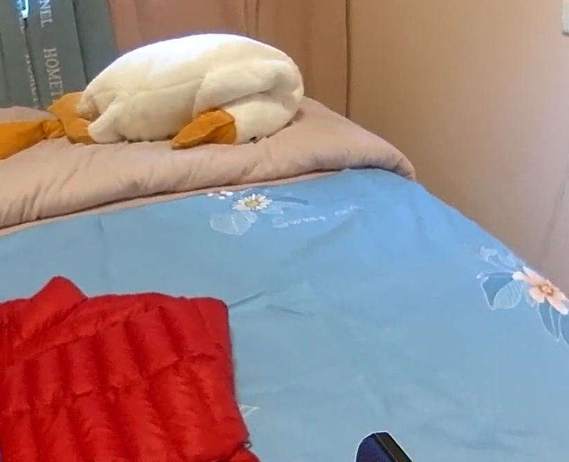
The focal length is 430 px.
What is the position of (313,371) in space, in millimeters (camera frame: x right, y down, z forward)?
(31, 131, 390)

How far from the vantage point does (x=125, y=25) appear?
121.2 cm

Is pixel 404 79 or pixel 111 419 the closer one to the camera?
pixel 111 419

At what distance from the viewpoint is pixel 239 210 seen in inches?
27.42

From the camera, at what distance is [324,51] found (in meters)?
1.522

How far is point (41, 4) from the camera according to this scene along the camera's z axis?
1073 millimetres

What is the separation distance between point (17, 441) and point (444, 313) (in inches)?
18.14

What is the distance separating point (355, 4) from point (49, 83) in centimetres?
112.6

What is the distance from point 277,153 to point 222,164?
0.372 ft

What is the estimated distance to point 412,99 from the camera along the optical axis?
131.3 cm

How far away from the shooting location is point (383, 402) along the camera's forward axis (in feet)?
1.183

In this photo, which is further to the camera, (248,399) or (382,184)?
(382,184)

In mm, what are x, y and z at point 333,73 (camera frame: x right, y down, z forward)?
(214, -612, 1580)

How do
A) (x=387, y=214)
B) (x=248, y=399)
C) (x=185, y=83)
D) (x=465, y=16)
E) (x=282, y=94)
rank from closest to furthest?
(x=248, y=399) < (x=387, y=214) < (x=185, y=83) < (x=282, y=94) < (x=465, y=16)

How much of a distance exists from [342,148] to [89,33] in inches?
36.04

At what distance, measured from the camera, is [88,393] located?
0.293 meters

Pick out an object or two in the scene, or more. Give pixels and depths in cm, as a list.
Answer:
- grey quilt (45, 185): 66.3 cm
- blue flowered sheet (391, 289): 51.7 cm
- white plush goose (197, 88): 79.8 cm

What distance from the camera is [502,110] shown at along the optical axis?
968mm
